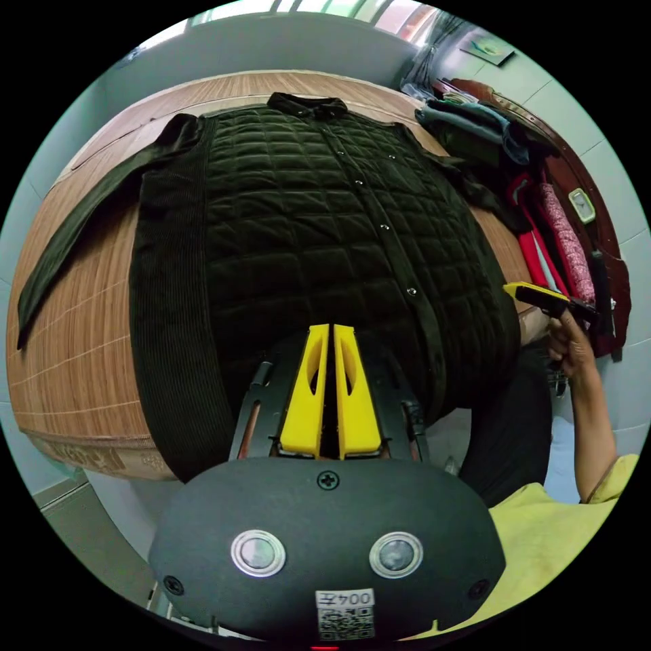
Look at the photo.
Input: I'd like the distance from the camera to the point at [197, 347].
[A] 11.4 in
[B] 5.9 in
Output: B
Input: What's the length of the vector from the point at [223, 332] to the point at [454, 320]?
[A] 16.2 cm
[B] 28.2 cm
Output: B
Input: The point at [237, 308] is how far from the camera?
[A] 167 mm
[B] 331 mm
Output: A
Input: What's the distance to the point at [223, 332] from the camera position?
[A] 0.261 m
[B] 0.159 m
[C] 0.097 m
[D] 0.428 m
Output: B
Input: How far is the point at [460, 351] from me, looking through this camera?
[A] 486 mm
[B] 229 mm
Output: B
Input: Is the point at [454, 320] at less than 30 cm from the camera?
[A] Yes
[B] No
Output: A
